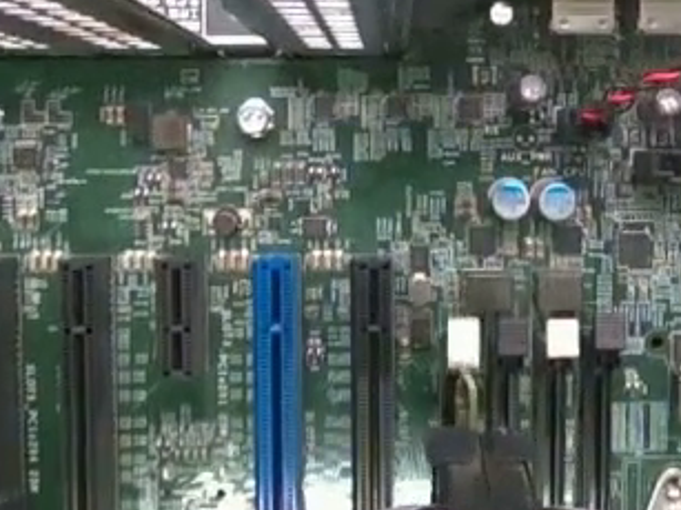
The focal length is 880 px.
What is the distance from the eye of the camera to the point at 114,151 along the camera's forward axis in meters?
0.19

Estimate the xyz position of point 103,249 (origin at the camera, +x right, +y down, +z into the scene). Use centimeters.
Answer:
(-5.1, -0.2, 19.7)

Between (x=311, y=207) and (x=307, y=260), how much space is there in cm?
1.2

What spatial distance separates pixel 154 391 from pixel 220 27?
8.3 centimetres

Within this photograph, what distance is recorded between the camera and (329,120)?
19.0cm

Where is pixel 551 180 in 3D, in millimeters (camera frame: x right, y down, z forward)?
(45, -16, 182)

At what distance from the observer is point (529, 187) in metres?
0.19

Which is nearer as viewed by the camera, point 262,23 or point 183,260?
point 262,23

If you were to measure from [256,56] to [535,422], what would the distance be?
100 mm

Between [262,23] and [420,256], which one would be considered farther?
[420,256]

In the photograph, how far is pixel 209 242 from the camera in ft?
0.64

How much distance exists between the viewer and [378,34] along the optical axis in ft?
0.51

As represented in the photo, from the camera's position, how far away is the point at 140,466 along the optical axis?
0.664 feet

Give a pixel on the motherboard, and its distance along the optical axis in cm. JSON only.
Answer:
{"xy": [387, 205], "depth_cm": 19.1}

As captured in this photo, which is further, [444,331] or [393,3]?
[444,331]

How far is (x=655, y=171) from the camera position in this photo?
0.18 metres

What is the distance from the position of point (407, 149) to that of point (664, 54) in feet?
0.20

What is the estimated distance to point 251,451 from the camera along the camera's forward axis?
0.20 meters
